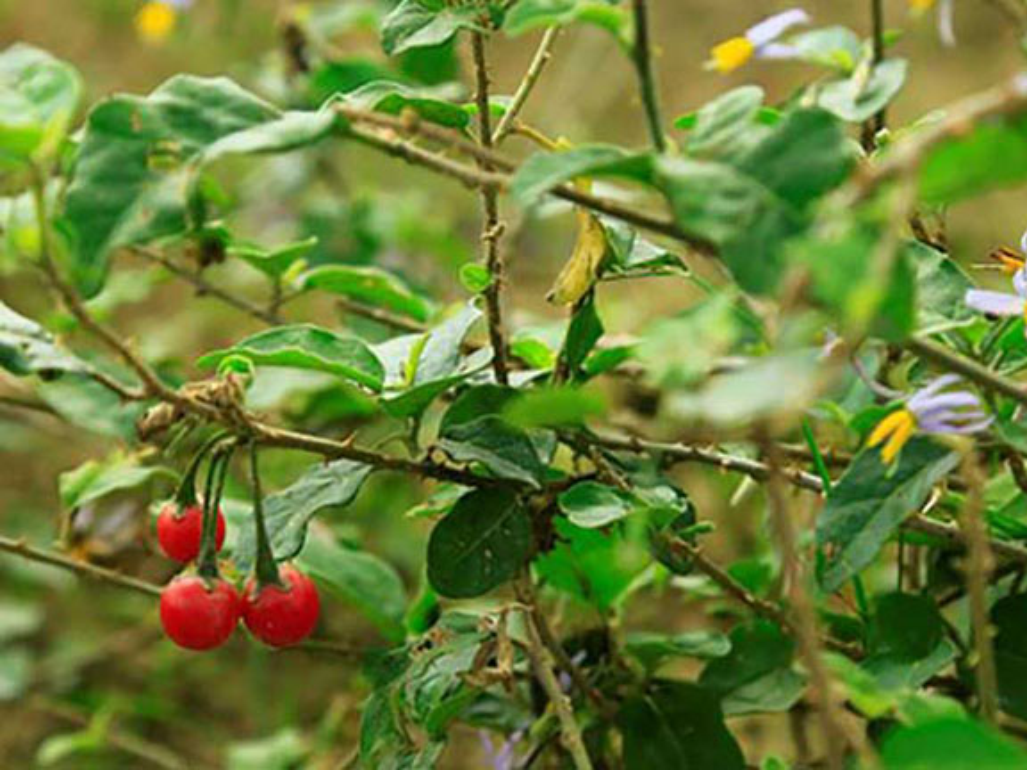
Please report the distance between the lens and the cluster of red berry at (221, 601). approx. 303 mm
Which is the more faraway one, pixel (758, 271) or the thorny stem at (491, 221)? the thorny stem at (491, 221)
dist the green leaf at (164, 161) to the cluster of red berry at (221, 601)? approx. 62 mm
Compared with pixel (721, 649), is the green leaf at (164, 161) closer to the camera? yep
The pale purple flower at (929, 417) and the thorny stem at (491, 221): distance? approx. 62 mm
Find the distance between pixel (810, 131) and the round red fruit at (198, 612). approx. 106 mm
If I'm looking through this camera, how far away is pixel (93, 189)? approx. 255 mm
